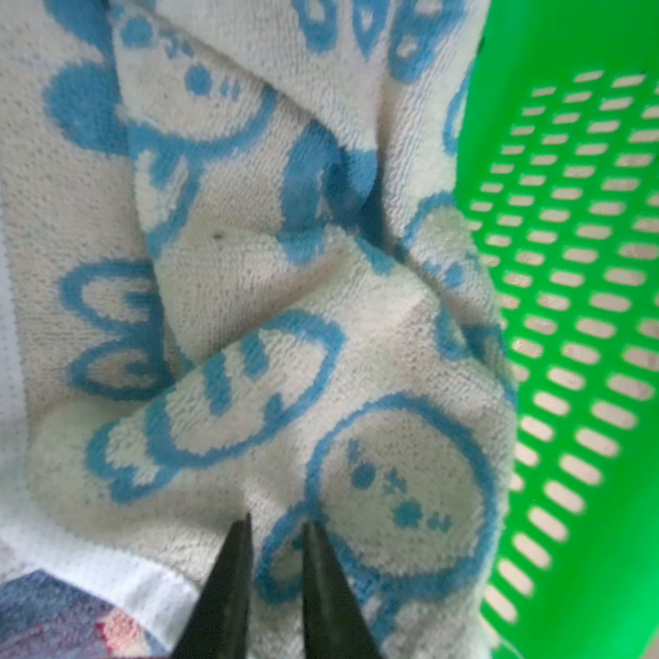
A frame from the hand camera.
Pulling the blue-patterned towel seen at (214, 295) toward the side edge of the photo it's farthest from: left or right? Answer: right
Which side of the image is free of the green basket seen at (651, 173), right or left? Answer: left
